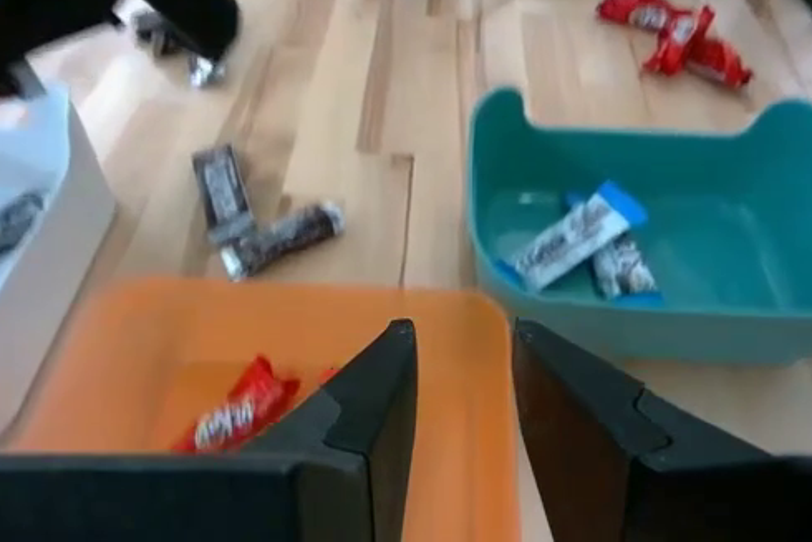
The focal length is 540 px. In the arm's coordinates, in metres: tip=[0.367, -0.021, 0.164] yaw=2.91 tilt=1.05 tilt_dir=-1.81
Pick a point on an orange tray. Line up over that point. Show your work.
Orange tray: at (131, 343)
Spot straight below the gripper: (437, 533)
Error right in the picture ≈ -0.145 m
Error up in the picture ≈ 0.073 m
Picture right, in the arm's axes = (cos(yaw), sin(yaw)) = (cos(2.91), sin(2.91)) = (-0.973, 0.230)
Picture up, in the arm's axes = (-sin(yaw), cos(yaw)) = (-0.230, -0.973)
Move = error right × picture right + error up × picture up = -0.145 × (-0.973, 0.230) + 0.073 × (-0.230, -0.973) = (0.124, -0.104) m
Goal = tip + move = (0.367, -0.021) + (0.124, -0.104) = (0.491, -0.125) m
Length of the move = √(0.124² + (-0.104)²) = 0.162 m
Lined up before moving (within 0.02 m)? 0.162 ≥ 0.02, so no
